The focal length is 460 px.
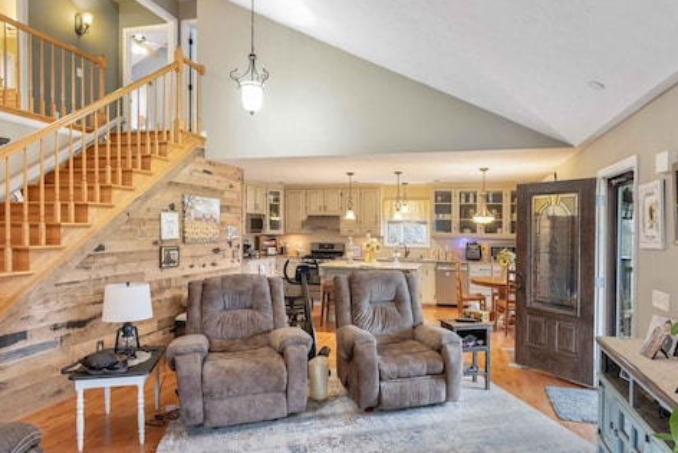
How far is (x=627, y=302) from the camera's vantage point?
4372 millimetres

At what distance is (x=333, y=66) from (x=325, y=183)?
11.5 feet

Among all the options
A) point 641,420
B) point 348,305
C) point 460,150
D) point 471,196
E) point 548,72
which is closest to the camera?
point 641,420

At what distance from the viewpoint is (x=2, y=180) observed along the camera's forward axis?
437 centimetres

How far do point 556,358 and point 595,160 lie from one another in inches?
76.8

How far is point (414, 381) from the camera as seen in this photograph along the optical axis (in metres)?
3.57

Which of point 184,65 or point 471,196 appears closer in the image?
point 184,65

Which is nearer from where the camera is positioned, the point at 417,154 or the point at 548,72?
the point at 548,72

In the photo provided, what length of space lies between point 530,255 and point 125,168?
4206mm

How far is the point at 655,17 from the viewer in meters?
2.20

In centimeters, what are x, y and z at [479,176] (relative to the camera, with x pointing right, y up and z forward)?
(220, 78, 723)

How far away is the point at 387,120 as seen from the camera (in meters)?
5.13

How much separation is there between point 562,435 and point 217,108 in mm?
4870

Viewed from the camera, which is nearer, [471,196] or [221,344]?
[221,344]

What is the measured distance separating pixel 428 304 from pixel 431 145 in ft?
14.0

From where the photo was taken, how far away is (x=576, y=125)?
4.08 m

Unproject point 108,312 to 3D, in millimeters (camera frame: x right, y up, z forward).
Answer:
(-1567, -592, 3180)

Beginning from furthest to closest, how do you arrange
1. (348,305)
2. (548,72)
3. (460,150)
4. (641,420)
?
(460,150)
(348,305)
(548,72)
(641,420)

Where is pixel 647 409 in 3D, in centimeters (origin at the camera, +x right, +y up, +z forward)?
(154, -91, 221)

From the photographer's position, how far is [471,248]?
8.58 m

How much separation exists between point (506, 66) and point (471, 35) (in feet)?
1.47

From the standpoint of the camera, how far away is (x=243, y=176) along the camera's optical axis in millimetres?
6604

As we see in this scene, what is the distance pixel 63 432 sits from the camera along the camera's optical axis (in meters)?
3.28
